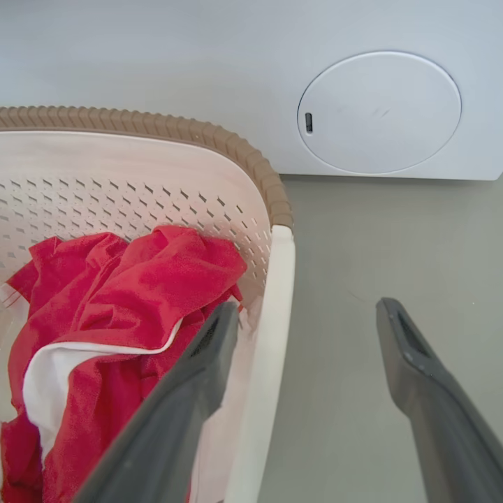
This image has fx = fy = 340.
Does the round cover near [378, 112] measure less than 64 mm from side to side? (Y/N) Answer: N.
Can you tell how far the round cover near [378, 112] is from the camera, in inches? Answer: 8.7 in from the camera.
